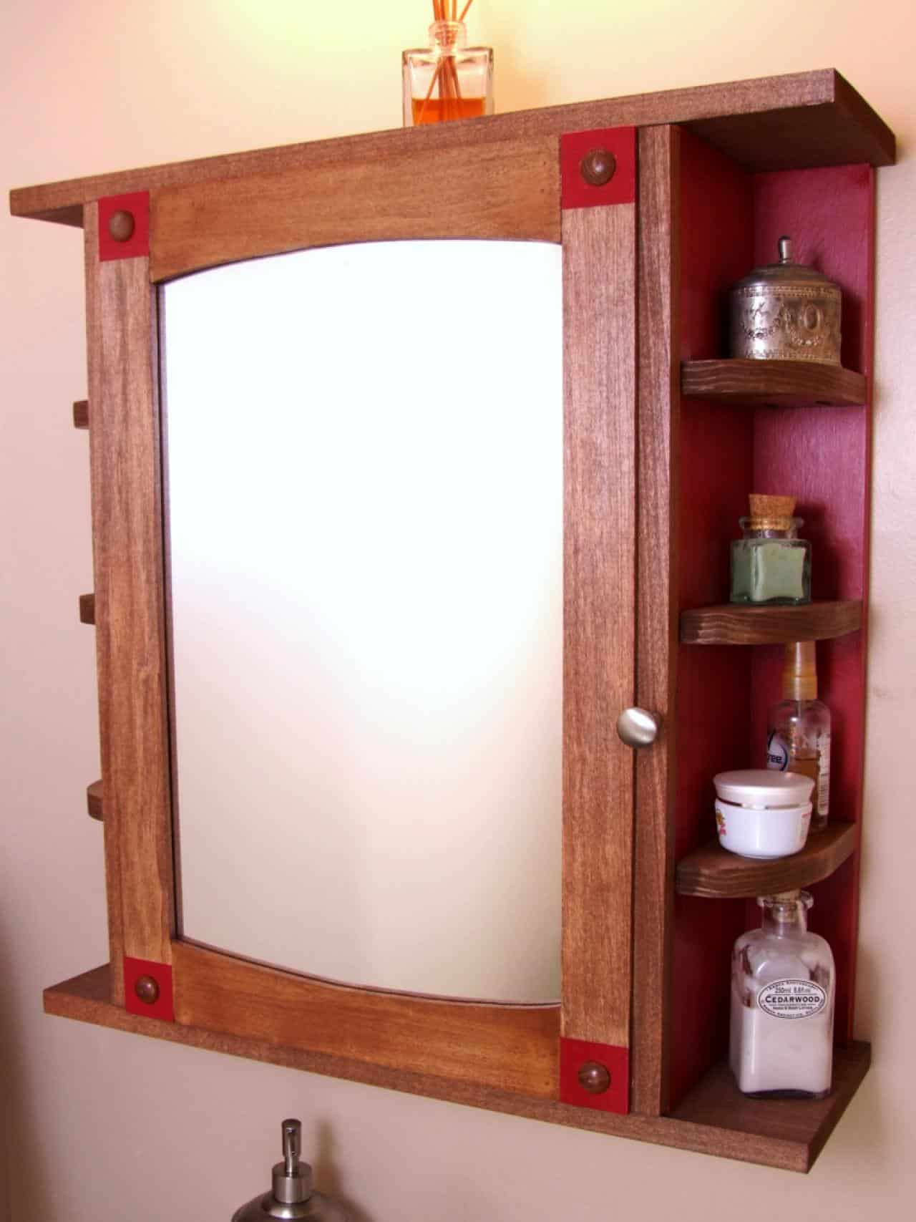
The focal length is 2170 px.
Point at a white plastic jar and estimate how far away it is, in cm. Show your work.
Location: (762, 812)
Opposite edges: (715, 807), (810, 817)
Span in the image = √((810 − 715)² + (817 − 807)²) = 96 px
Actual span ≈ 6.2 cm
Depth = focal length × actual span ÷ span in the image = 2170 × 6.2 ÷ 96 = 140.1 cm
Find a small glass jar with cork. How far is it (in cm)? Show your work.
Location: (771, 555)
Opposite edges: (771, 496), (771, 603)
Span in the image = 603 − 496 = 107 px
Actual span ≈ 7.1 cm
Depth = focal length × actual span ÷ span in the image = 2170 × 7.1 ÷ 107 = 144.0 cm
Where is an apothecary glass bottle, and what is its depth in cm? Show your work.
Location: (783, 1004)
Opposite edges: (783, 893), (783, 1097)
Span in the image = 1097 − 893 = 204 px
Actual span ≈ 13.7 cm
Depth = focal length × actual span ÷ span in the image = 2170 × 13.7 ÷ 204 = 145.7 cm
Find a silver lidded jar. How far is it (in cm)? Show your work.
Location: (786, 313)
Opposite edges: (732, 291), (839, 333)
Span in the image = √((839 − 732)² + (333 − 291)²) = 115 px
Actual span ≈ 7.7 cm
Depth = focal length × actual span ÷ span in the image = 2170 × 7.7 ÷ 115 = 145.3 cm
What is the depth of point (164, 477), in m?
1.589
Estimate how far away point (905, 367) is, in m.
1.539
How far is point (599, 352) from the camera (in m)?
1.404
